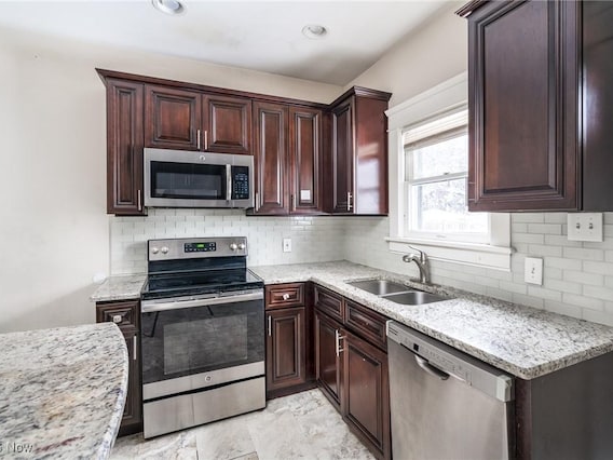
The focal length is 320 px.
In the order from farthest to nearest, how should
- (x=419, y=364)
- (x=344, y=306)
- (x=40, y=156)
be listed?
(x=40, y=156)
(x=344, y=306)
(x=419, y=364)

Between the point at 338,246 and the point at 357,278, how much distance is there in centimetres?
94

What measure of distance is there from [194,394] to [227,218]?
1398 mm

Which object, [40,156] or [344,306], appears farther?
[40,156]

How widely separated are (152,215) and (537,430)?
8.86ft

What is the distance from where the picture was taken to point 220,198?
248 cm

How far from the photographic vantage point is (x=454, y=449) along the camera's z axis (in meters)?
1.22

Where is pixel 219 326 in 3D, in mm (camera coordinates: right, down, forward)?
(-590, 660, 2202)

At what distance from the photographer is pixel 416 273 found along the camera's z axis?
2315 mm

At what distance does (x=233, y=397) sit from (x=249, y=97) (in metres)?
2.25

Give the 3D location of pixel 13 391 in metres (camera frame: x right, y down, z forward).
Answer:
(-0.69, 0.38, 0.78)

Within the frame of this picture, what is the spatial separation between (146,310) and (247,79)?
7.14 feet

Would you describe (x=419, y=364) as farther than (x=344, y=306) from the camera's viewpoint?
No

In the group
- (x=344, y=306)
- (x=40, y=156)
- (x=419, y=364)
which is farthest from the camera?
(x=40, y=156)

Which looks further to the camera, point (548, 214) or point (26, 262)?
point (26, 262)

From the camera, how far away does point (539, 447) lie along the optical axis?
38.8 inches

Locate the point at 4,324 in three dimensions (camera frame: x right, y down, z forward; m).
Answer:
(-2.15, 0.68, 2.36)

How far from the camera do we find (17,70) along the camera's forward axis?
7.74 feet

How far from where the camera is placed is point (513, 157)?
1.27 metres

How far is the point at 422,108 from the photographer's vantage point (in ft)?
7.12

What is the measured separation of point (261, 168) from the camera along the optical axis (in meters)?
2.64

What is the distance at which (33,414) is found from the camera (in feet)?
2.25

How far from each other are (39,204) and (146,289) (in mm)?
1131
